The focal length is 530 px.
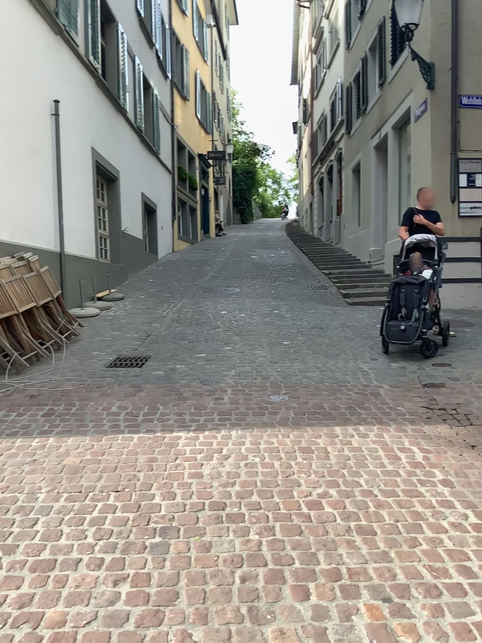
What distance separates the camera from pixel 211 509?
2.66 m

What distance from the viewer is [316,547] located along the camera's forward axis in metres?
2.36

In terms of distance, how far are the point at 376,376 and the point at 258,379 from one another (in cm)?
109

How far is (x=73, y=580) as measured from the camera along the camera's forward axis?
2141mm

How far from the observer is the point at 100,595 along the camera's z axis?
6.74ft

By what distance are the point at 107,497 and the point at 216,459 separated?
70 centimetres

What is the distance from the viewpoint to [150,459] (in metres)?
3.20

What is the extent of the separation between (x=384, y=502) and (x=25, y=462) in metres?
2.06

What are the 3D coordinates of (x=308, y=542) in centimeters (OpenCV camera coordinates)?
(31, 102, 240)

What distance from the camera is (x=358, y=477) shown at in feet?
9.83

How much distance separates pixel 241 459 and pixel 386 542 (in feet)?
3.45

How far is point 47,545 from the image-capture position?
2.37 m

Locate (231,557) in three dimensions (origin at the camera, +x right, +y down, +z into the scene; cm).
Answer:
(-4, 104, 229)

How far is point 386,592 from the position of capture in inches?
81.7

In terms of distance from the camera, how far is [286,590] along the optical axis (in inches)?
82.1

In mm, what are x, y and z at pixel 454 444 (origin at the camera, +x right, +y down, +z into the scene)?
(1379, 836, 3439)
